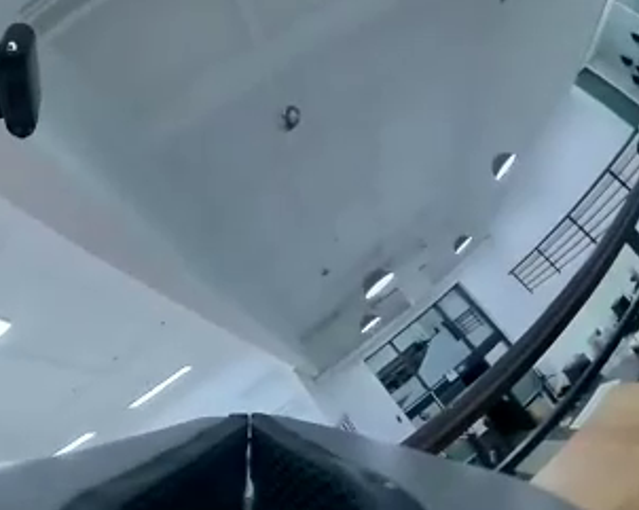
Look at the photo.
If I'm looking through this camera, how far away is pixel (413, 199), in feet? 17.2 ft
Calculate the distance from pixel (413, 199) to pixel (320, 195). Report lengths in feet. 6.5 ft
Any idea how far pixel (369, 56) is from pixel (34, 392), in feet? 19.9 ft
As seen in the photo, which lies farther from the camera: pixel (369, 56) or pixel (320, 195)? pixel (320, 195)
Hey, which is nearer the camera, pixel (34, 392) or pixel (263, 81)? pixel (263, 81)
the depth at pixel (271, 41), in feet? 7.4 ft
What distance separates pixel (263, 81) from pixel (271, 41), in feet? 1.1 ft
